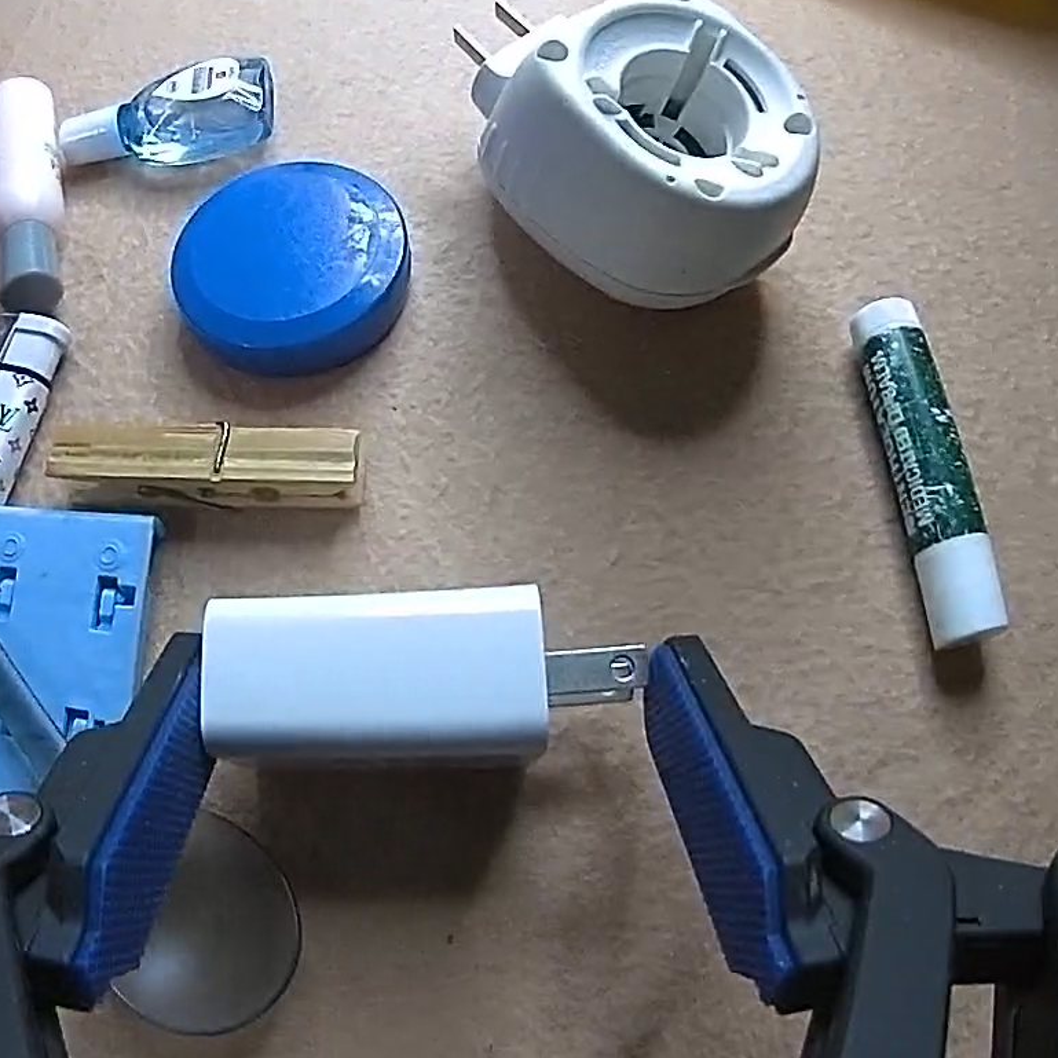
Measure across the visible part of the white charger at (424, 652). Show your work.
True size ≈ 2.3 cm
Opposite edges: (424, 590), (424, 760)
Apparent size = 760 − 590 = 170 px
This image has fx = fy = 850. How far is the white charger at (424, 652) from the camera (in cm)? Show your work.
Distance = focal length × true size ÷ apparent size = 850 × 2.3 ÷ 170 = 11.5 cm
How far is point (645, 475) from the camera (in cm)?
16.0
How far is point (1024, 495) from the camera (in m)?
0.153
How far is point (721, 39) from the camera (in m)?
0.148
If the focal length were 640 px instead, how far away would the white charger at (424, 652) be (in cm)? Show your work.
Distance = focal length × true size ÷ apparent size = 640 × 2.3 ÷ 170 = 8.7 cm
